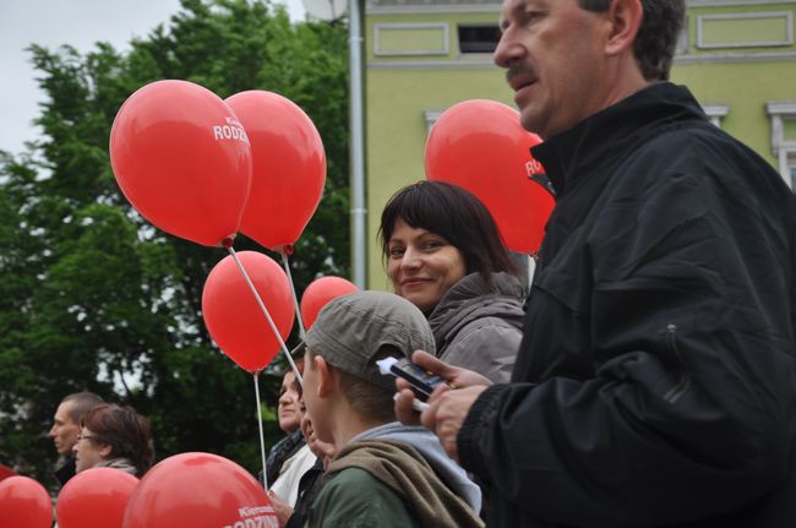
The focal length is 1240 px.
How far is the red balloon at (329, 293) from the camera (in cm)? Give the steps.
Endpoints: (303, 325), (355, 285)
Actual span ≈ 34.7 cm
Span in the image = √((355 - 303)² + (325 - 285)²) = 66 px
Depth = focal length × actual span / span in the image = 1240 × 34.7 / 66 = 651.9 cm
